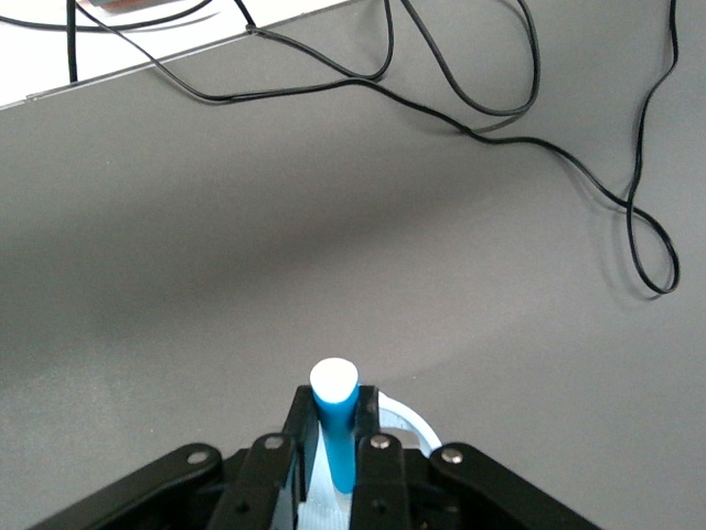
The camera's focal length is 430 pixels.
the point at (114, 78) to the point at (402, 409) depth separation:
131mm
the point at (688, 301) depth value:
327mm
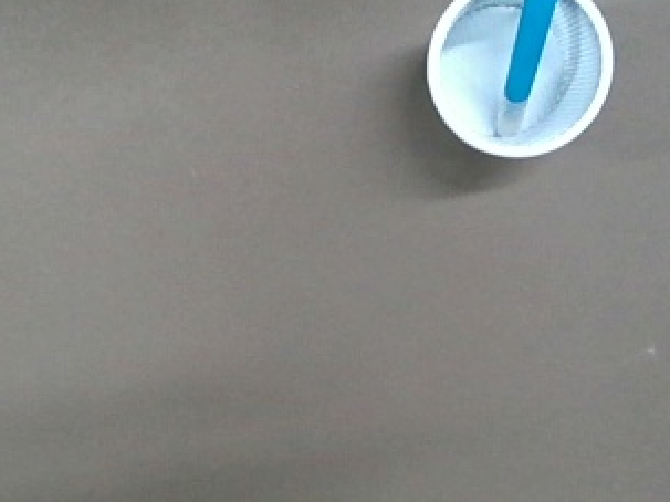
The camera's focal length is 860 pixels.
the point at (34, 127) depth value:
536mm
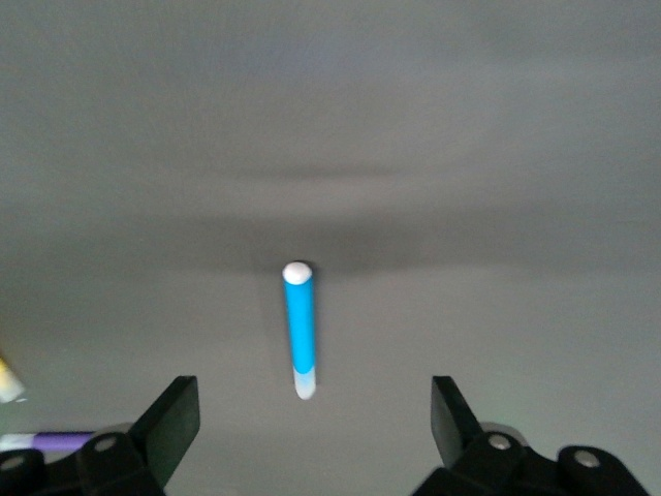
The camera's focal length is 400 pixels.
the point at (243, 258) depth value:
227mm
